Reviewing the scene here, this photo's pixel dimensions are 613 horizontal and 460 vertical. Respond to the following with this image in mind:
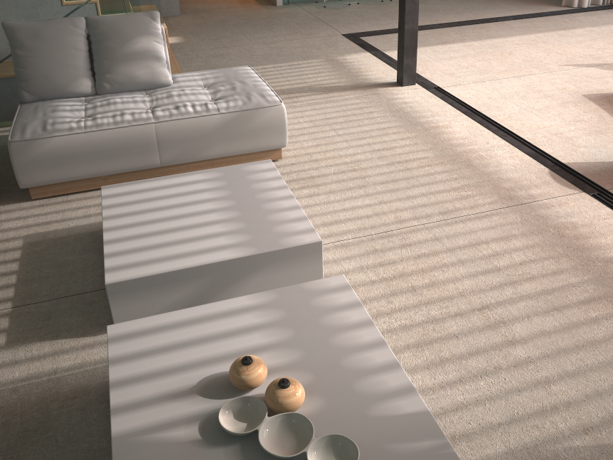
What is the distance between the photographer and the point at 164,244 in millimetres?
2741

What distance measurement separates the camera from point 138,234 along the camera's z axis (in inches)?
111

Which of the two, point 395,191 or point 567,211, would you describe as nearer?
point 567,211

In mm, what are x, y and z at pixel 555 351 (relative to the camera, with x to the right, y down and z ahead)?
(955, 465, 2437)

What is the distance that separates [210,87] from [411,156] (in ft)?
4.59

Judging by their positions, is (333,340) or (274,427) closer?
(274,427)

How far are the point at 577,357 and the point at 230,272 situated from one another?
1.40 meters

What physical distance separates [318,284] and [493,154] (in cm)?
204

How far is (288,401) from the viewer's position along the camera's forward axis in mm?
1858

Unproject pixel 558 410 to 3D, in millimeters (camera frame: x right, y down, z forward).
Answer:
(866, 618, 2194)

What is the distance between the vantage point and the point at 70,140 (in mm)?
3515

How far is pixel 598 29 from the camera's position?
669 centimetres

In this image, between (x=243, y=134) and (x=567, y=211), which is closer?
(x=567, y=211)

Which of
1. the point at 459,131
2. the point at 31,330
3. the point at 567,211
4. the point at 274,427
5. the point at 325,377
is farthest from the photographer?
the point at 459,131

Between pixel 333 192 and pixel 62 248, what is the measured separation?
148 centimetres

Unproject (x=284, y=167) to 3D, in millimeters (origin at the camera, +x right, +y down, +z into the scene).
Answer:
(-140, -394, 3933)

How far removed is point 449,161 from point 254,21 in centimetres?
442

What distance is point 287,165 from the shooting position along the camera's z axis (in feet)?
13.0

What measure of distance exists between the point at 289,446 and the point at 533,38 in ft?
19.4

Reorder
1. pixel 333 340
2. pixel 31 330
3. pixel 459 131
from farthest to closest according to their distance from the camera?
pixel 459 131, pixel 31 330, pixel 333 340

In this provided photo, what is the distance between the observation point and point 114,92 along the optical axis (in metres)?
4.08

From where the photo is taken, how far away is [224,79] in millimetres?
4248

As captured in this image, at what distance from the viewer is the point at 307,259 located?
2741 mm
